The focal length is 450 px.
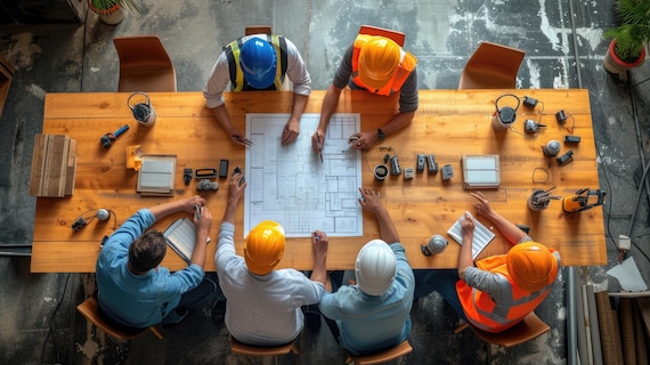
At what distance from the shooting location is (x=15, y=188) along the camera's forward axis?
132 inches

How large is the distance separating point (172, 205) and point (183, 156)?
0.31 m

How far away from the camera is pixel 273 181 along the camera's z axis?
8.43 ft

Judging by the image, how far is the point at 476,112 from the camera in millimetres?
2715

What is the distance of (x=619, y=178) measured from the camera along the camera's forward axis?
358 cm

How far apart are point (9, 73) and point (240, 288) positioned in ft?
9.46

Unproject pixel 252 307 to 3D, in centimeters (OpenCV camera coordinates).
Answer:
(-36, 63, 223)

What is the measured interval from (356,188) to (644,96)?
9.19 feet

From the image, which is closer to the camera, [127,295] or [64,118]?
[127,295]

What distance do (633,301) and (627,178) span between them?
3.30ft

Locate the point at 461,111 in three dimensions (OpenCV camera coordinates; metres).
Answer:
(0.82, -0.43, 2.71)

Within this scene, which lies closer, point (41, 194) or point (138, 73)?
point (41, 194)

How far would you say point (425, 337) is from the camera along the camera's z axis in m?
3.22

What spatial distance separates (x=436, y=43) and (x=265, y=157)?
203 cm

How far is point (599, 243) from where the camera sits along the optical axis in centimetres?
256

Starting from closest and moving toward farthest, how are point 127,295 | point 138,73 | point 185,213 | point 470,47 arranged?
point 127,295 → point 185,213 → point 138,73 → point 470,47

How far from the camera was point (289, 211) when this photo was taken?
2.53 meters

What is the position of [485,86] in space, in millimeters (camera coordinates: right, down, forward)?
(1111, -669, 3128)

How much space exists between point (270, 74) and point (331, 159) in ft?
1.94

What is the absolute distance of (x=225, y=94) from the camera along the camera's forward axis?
8.75ft

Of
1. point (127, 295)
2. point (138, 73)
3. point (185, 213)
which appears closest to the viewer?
point (127, 295)

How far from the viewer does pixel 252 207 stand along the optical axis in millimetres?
2526

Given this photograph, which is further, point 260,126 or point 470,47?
point 470,47
